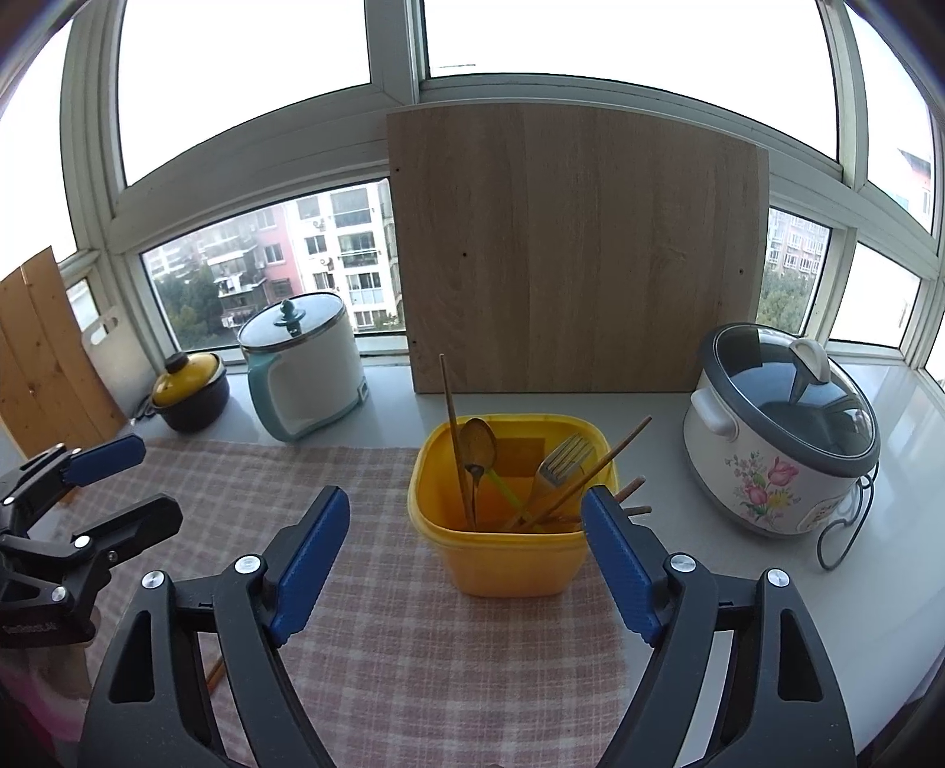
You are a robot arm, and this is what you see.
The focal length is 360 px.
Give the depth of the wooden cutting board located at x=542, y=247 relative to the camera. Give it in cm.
approx. 43.1 centimetres
